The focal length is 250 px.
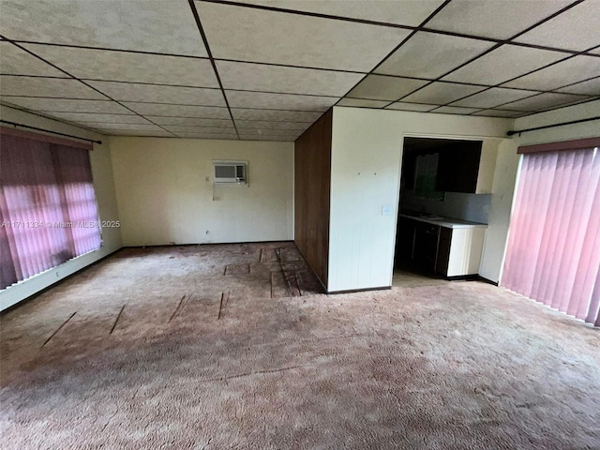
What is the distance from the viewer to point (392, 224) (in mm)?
3352

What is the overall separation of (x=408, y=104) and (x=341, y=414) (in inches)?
119

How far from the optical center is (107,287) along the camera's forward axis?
138 inches

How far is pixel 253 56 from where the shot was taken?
1.76 metres

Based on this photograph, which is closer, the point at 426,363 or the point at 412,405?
the point at 412,405

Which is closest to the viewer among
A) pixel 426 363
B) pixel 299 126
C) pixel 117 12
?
pixel 117 12

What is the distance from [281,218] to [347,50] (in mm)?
4512

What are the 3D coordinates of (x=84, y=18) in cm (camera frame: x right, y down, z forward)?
(-113, -109, 133)

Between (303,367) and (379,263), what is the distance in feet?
6.06

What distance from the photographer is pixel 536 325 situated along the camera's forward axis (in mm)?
2662

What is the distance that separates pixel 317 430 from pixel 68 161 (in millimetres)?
4795

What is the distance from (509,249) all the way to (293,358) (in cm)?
336

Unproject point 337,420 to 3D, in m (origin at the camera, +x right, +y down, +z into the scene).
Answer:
(0.23, 1.24, 1.60)

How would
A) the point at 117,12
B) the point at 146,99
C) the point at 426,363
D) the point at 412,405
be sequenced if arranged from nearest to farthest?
the point at 117,12
the point at 412,405
the point at 426,363
the point at 146,99

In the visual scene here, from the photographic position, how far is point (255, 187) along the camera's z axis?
226 inches

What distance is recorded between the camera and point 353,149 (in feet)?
10.1

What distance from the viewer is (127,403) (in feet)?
5.61

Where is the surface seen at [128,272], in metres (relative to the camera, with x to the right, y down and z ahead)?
(-2.76, 0.76, 4.09)

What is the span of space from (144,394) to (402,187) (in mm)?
5809

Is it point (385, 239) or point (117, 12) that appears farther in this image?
point (385, 239)

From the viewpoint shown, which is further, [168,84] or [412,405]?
[168,84]

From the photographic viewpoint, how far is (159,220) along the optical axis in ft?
18.1

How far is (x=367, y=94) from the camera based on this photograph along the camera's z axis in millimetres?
2527
